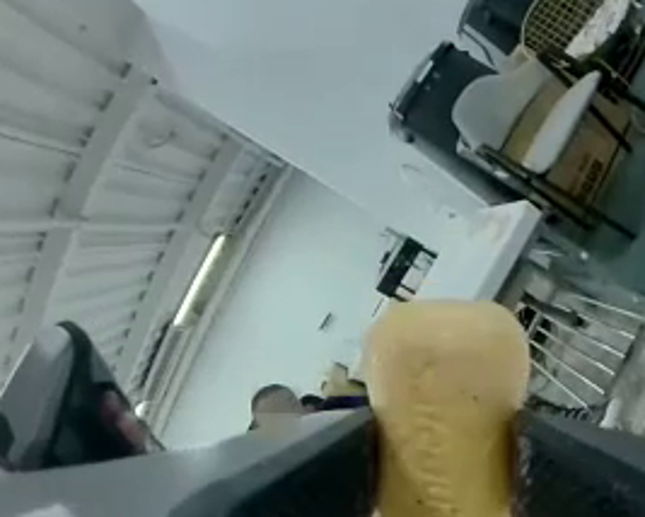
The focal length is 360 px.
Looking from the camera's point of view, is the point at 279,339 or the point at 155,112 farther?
the point at 279,339

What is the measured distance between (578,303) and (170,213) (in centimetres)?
355.4

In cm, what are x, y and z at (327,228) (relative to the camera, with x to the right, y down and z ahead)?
(5.6, -40.6, 501.0)

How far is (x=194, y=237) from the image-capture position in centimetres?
397.5

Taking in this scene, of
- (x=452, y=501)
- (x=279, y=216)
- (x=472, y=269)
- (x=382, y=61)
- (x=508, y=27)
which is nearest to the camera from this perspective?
(x=452, y=501)

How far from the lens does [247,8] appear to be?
7.502 feet

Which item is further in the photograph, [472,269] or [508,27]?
[508,27]

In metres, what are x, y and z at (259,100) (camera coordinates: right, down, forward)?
(-0.304, -0.690, 1.597)

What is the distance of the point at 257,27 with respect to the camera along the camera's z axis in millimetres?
2271

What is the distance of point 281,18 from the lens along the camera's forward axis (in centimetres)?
225.0

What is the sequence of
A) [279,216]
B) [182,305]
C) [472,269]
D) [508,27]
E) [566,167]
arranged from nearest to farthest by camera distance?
[472,269] → [566,167] → [508,27] → [182,305] → [279,216]

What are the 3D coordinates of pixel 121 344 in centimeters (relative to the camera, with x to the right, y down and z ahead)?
(-231.6, 96.3, 420.4)

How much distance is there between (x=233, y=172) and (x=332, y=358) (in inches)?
108.74

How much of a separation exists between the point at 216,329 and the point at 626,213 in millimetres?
5145

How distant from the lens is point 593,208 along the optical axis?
0.975 metres

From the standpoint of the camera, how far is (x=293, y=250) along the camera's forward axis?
16.761 ft

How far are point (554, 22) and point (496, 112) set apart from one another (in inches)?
27.52

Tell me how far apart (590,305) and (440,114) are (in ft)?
3.789

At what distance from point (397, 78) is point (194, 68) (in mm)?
1211

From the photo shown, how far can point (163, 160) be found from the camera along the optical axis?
3.057m

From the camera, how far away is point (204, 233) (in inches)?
159.25

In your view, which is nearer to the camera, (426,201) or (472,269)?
(472,269)

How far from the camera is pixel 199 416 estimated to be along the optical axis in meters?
5.387
